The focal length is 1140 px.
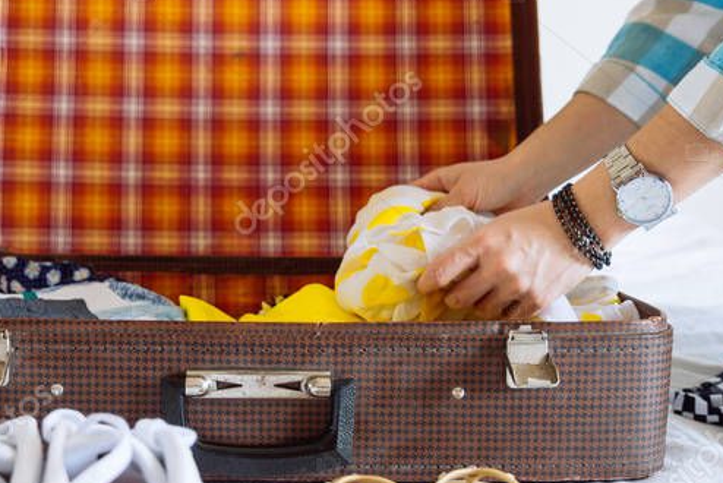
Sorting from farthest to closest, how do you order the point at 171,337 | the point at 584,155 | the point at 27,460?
the point at 584,155
the point at 171,337
the point at 27,460

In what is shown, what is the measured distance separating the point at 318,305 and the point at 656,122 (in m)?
0.40

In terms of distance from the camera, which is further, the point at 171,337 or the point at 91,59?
the point at 91,59

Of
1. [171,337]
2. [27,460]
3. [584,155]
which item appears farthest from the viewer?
[584,155]

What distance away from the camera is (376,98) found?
4.90ft

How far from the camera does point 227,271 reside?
146 cm

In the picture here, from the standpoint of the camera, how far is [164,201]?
4.81 feet

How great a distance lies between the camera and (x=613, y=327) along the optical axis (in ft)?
3.29

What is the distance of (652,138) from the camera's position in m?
0.98

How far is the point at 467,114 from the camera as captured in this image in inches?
58.9

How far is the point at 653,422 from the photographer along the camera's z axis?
40.8 inches

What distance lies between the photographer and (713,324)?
1599 millimetres

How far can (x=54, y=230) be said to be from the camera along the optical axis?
1.43m

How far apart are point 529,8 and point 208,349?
28.9 inches

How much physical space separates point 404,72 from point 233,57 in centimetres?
22

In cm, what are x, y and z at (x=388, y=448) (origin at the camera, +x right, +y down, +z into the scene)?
(2, 18, 100)

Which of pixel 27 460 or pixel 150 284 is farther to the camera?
pixel 150 284

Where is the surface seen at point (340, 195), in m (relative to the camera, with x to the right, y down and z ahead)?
(-0.03, -0.06, 1.49)

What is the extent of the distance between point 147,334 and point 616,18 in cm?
191

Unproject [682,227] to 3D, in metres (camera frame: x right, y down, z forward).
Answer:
(0.65, -0.03, 2.39)

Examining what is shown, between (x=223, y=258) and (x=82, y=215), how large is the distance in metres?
0.19

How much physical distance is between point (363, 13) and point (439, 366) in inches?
25.6

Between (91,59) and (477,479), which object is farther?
(91,59)
